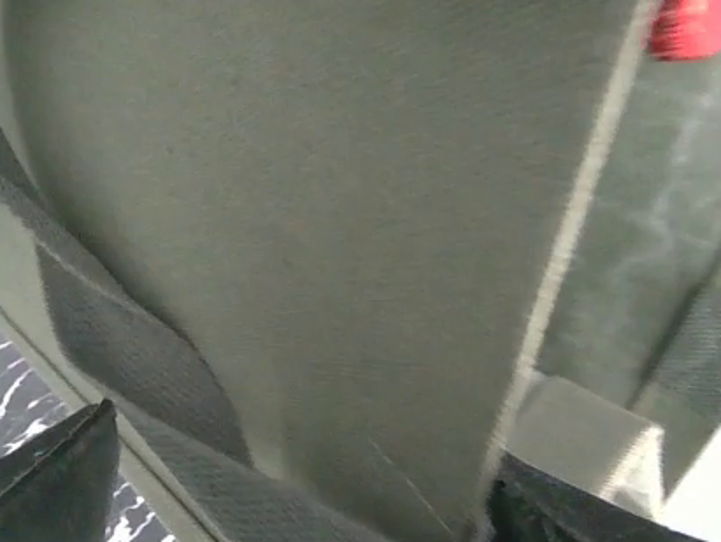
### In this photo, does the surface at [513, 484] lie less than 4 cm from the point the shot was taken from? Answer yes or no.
no

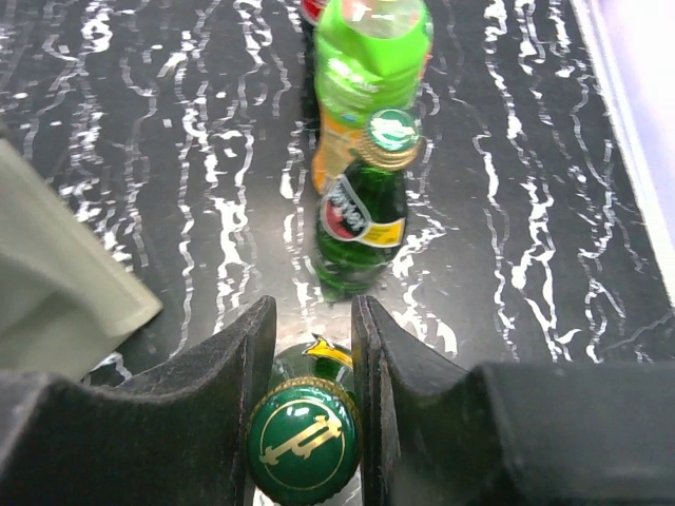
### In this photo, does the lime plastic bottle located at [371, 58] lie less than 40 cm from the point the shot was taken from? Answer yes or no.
yes

